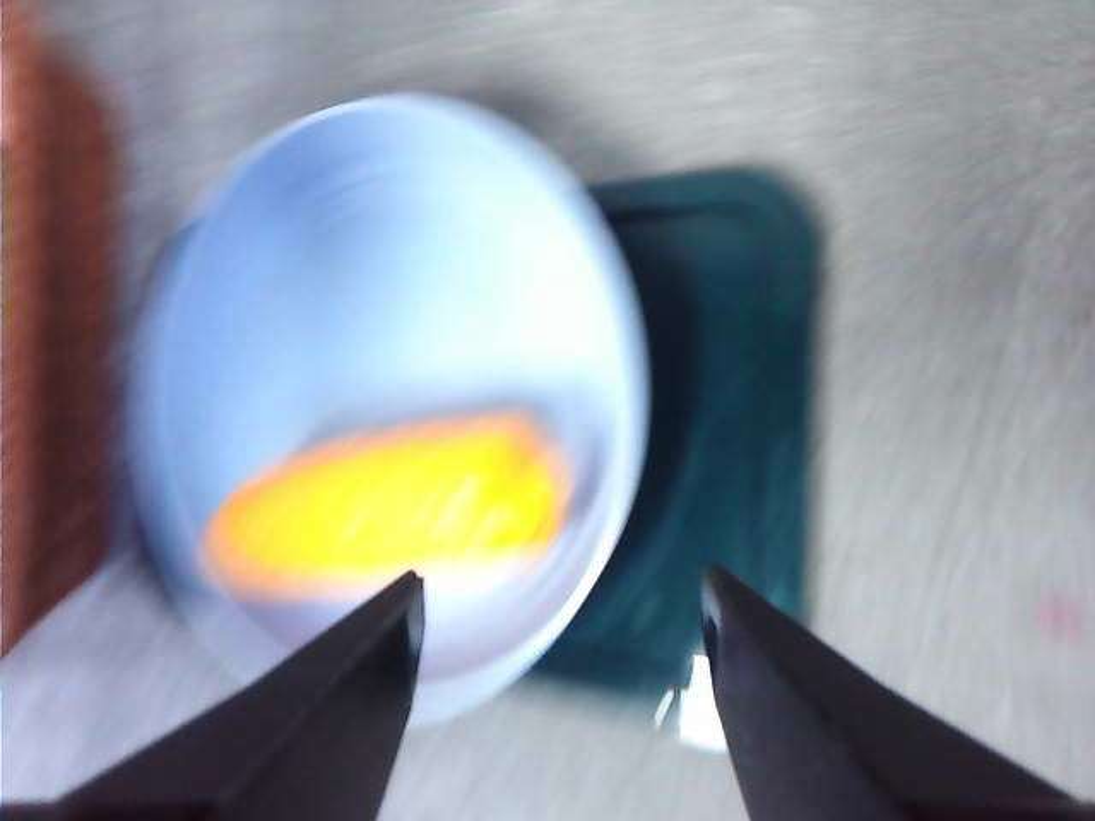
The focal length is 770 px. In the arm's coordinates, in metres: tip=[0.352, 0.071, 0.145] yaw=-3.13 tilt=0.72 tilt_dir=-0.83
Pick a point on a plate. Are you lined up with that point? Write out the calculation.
Plate: at (394, 257)
Spot straight below the gripper: (756, 564)
Offset right in the image: about -0.121 m
Offset up in the image: about 0.102 m
Image right, in the arm's axes = (cos(yaw), sin(yaw)) = (cos(-3.13), sin(-3.13)) = (-1.000, -0.012)
Image up, in the arm's axes = (-sin(yaw), cos(yaw)) = (0.012, -1.000)
Move = offset right * image right + offset up * image up = -0.121 * (-1.000, -0.012) + 0.102 * (0.012, -1.000) = (0.122, -0.101) m
Target = tip + move = (0.352, 0.071) + (0.122, -0.101) = (0.474, -0.030) m
Distance to move = sqrt(0.122^2 + (-0.101)^2) = 0.158 m
Lined up (within 0.02 m)? 0.158 >= 0.02, so no
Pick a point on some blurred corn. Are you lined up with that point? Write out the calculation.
Blurred corn: at (394, 507)
Spot straight below the gripper: (756, 564)
Offset right in the image: about -0.090 m
Offset up in the image: about 0.014 m
Image right, in the arm's axes = (cos(yaw), sin(yaw)) = (cos(-3.13), sin(-3.13)) = (-1.000, -0.012)
Image up, in the arm's axes = (-sin(yaw), cos(yaw)) = (0.012, -1.000)
Move = offset right * image right + offset up * image up = -0.090 * (-1.000, -0.012) + 0.014 * (0.012, -1.000) = (0.090, -0.013) m
Target = tip + move = (0.352, 0.071) + (0.090, -0.013) = (0.442, 0.058) m
Distance to move = sqrt(0.090^2 + (-0.013)^2) = 0.091 m
Lined up (within 0.02 m)? 0.091 >= 0.02, so no
